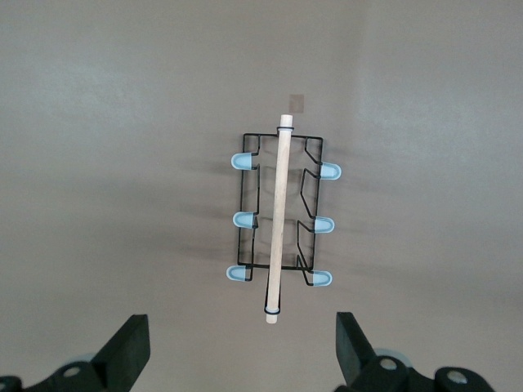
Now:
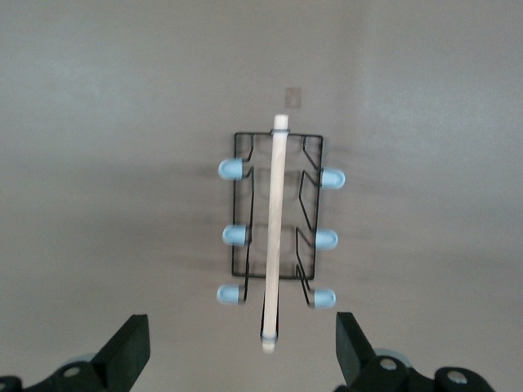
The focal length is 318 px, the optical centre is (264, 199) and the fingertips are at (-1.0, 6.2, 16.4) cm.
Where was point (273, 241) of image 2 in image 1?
[277, 224]
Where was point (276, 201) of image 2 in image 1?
[281, 188]
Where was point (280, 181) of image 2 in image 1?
[285, 172]
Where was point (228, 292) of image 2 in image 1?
[236, 271]
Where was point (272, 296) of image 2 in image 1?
[276, 273]
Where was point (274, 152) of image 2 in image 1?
[280, 146]
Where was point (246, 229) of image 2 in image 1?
[253, 214]
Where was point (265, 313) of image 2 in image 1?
[269, 289]
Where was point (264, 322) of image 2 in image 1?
[268, 297]
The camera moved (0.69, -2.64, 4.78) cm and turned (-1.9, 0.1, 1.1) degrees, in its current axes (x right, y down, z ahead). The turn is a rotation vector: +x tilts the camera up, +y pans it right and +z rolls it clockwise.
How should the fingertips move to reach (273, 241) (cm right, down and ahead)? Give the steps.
Same point in image 1: (277, 224)
Lens distortion: small
With the camera's turn undone = (277, 224) rotated by (1.9, -0.1, -1.1) degrees = (277, 213)
Parallax in y = 213 - 241 = -28 px
Pixels from centre = 213 - 199 = 14 px
Depth = (focal length × move down - pixels from centre × move ahead) / parallax = (318 × (-2.64) - 14 × 4.78) / (-28) = (-839.52 - 66.92) / (-28) = -906.44 / (-28) = 32.4 cm
Right of the camera = (x - centre x) × depth / focal length = (273 - 264) × 32.4 / 318 = 0.9 cm
Down from the camera = (y - centre y) × depth / focal length = (241 - 199) × 32.4 / 318 = 4.3 cm
From the fingertips = (right, down, depth) - fingertips = (0.9, 4.3, 32.4) - (-1.0, 6.2, 16.4) = (1.9, -1.9, 16.0) cm
Between the fingers? no
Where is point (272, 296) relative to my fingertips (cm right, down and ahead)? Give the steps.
Same point in image 1: (276, 273)
Lens distortion: small
With the camera's turn undone = (276, 273) rotated by (1.9, -0.1, -1.1) degrees = (277, 262)
Parallax in y = 262 - 296 = -34 px
Pixels from centre = 262 - 199 = 63 px
Depth = (focal length × move down - pixels from centre × move ahead) / parallax = (318 × (-2.64) - 63 × 4.78) / (-34) = (-839.52 - 301.14) / (-34) = -1140.66 / (-34) = 33.5 cm
Right of the camera = (x - centre x) × depth / focal length = (272 - 264) × 33.5 / 318 = 0.8 cm
Down from the camera = (y - centre y) × depth / focal length = (296 - 199) × 33.5 / 318 = 10.2 cm
From the fingertips = (right, down, depth) - fingertips = (0.8, 10.2, 33.5) - (-1.0, 6.2, 16.4) = (1.8, 4.0, 17.1) cm
Between the fingers? no
